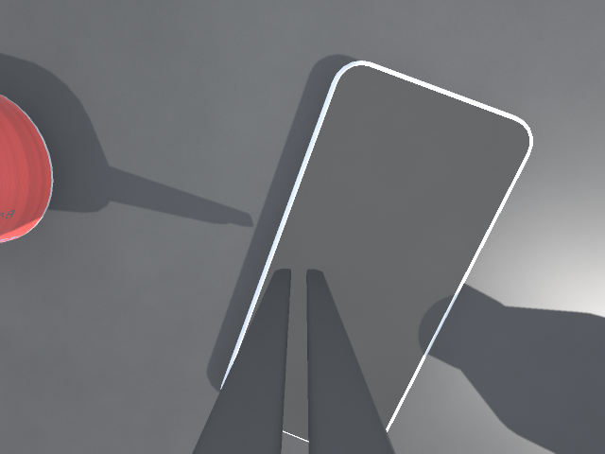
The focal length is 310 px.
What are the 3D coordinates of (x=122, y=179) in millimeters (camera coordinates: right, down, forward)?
(-78, -21, 132)

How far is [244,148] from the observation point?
0.410 ft

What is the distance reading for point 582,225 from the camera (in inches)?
4.65

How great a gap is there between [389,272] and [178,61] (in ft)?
0.387

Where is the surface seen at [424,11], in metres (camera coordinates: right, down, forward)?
(0.044, -0.078, 0.111)

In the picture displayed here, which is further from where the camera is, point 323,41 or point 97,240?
point 97,240

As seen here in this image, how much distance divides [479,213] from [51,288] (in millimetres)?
190

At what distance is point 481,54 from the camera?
11.1cm

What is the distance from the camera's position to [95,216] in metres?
0.136

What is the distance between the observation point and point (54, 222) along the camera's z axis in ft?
0.455

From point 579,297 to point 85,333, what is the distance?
0.715ft

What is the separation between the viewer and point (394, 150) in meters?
0.112

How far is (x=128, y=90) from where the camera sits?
12.5cm

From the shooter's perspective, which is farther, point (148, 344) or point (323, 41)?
point (148, 344)

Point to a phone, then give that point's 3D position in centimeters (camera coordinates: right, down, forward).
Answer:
(388,222), at (3.3, -0.2, 11.7)

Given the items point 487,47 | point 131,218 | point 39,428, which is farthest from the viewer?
point 39,428

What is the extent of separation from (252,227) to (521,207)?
0.107 m

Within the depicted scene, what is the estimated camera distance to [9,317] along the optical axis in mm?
150
